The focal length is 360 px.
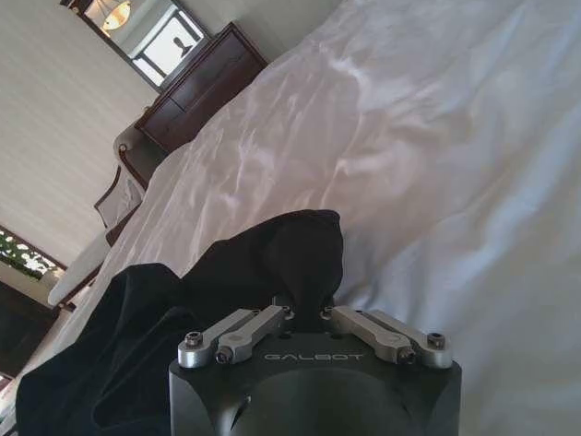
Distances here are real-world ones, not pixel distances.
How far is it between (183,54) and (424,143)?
10.748 feet

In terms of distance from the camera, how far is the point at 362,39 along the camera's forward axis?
0.713 meters

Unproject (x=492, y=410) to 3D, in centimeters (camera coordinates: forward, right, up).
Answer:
(17.5, 9.7, -9.3)

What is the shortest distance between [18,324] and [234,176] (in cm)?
477.3

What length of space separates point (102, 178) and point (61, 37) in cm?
129.2

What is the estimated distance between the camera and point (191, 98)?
2897mm

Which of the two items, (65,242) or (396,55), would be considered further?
(65,242)

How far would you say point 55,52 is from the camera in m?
3.055

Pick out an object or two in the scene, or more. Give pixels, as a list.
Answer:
- fabric [271, 263]

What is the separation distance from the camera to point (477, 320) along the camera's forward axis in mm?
208

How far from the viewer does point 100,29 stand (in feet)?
9.701

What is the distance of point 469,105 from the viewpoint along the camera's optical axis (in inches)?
13.18

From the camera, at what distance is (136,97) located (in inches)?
129.64

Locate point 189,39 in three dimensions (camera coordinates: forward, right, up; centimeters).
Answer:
(307.7, -86.7, 153.7)

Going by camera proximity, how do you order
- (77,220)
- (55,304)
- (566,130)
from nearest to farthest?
(566,130) → (55,304) → (77,220)

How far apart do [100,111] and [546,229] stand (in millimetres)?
3793

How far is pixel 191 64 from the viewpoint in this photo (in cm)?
277.6

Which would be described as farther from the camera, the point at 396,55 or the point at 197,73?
the point at 197,73
